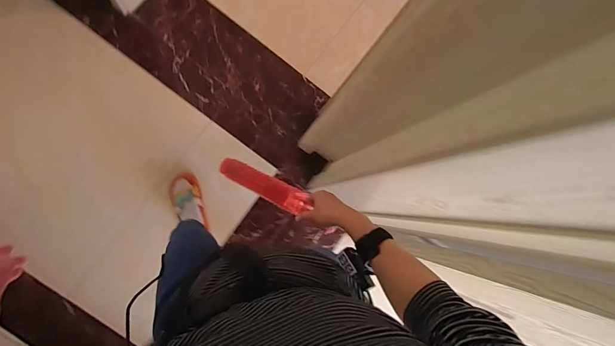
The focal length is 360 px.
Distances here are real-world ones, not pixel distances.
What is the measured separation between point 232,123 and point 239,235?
1.486 ft

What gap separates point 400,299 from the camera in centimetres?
48.2

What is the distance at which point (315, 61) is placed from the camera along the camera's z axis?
5.013ft

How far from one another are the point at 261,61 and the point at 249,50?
0.213 ft

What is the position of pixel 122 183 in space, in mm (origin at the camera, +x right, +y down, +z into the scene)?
(-732, 41, 1409)

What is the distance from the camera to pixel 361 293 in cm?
53.6

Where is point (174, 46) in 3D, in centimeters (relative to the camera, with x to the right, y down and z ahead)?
(-54.4, -51.8, 145.6)

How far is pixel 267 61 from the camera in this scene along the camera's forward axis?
1.497 metres

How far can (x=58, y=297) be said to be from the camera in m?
1.317

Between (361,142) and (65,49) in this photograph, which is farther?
(65,49)

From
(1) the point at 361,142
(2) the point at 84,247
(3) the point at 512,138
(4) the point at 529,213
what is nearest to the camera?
(3) the point at 512,138

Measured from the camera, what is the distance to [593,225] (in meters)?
0.367

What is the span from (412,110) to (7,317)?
1.491 metres

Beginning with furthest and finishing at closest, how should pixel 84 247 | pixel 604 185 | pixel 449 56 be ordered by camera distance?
pixel 84 247 → pixel 449 56 → pixel 604 185

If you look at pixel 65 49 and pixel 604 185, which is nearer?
pixel 604 185

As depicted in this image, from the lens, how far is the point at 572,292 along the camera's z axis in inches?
17.87

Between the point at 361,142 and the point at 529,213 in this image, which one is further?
the point at 361,142

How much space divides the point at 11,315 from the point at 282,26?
58.27 inches

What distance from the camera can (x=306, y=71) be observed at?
1.517 m

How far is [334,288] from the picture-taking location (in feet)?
1.613

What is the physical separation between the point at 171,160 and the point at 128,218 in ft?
0.912

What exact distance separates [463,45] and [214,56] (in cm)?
121.8

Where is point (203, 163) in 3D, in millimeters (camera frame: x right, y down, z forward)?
(-412, -39, 1410)
